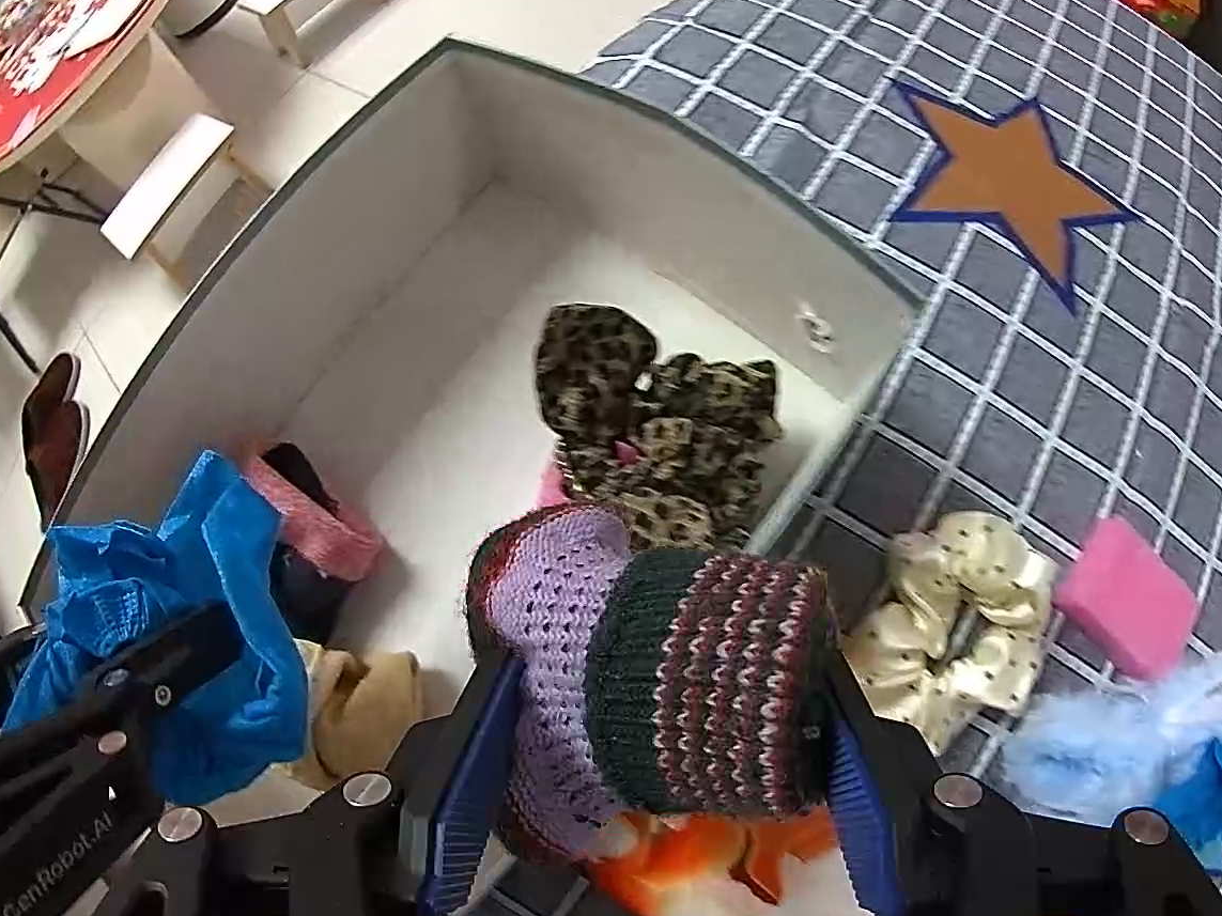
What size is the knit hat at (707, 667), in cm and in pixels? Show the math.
Real size ~ 4.1 cm
Endpoints: (702, 811), (712, 553)
Size in pixels = sqrt((712 - 702)**2 + (811 - 553)**2) = 258 px
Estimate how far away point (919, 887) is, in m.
0.062
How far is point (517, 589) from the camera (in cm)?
11.7
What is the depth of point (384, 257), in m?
0.262
